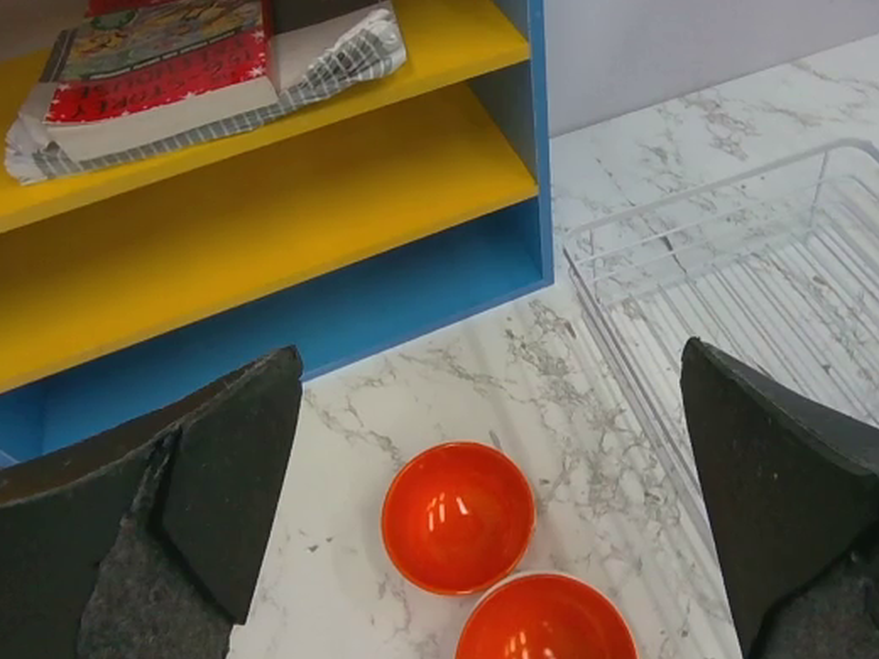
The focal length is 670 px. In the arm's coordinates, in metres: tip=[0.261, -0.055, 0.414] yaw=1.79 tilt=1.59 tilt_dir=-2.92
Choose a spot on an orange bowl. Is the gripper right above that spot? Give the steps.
Orange bowl: at (458, 514)
Where the gripper would land: below the image
Error right in the image ≈ -0.066 m
Error up in the image ≈ 0.111 m
Image right, in the arm's axes = (cos(yaw), sin(yaw)) = (cos(1.79), sin(1.79)) = (-0.217, 0.976)
Image up, in the arm's axes = (-sin(yaw), cos(yaw)) = (-0.976, -0.217)
Move = error right × image right + error up × image up = -0.066 × (-0.217, 0.976) + 0.111 × (-0.976, -0.217) = (-0.094, -0.089) m
Target = tip + move = (0.261, -0.055) + (-0.094, -0.089) = (0.167, -0.144) m
Distance to move = √((-0.094)² + (-0.089)²) = 0.129 m
Lined up (within 0.02 m)? 0.129 ≥ 0.02, so no
